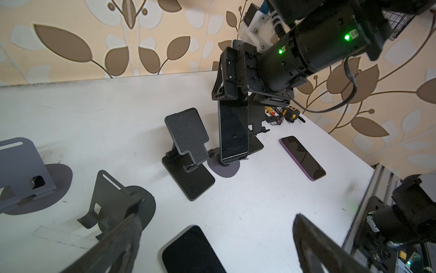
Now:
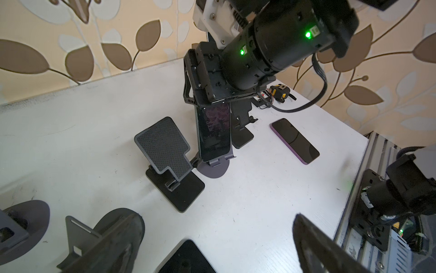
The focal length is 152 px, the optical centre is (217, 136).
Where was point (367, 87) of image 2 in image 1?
[373, 119]
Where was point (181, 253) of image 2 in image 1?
[188, 236]
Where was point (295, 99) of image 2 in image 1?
[304, 121]
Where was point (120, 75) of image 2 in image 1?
[148, 77]
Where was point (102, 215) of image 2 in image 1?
hidden
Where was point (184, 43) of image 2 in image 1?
[207, 60]
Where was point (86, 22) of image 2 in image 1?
[131, 27]
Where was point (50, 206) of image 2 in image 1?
[73, 172]
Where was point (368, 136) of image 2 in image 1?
[374, 167]
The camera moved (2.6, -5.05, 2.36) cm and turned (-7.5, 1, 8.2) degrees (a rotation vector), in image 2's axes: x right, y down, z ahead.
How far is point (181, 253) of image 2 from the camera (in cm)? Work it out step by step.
Match in image 1: (188, 236)
Lens distortion: small, but non-square pixels can throw off triangulation
Depth ≈ 25.0 cm
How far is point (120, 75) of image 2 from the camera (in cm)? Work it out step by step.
Match in image 1: (148, 77)
Lens distortion: small, but non-square pixels can throw off triangulation
Depth ≈ 50.1 cm
